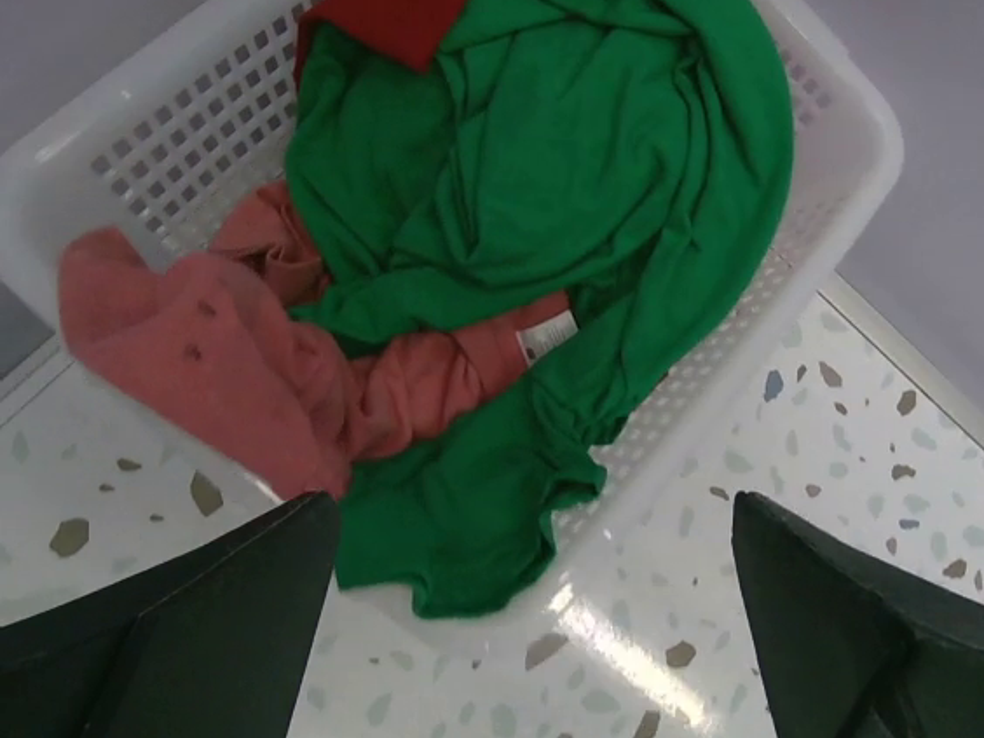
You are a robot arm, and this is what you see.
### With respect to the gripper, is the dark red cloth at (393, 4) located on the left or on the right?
Left.

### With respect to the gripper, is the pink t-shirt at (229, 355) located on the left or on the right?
Left.

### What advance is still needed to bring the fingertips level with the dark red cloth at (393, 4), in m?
0.236 m.

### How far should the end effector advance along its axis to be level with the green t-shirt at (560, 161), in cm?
18.8 cm.

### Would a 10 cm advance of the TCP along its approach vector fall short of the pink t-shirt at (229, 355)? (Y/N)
N.

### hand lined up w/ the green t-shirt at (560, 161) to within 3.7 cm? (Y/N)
Y.

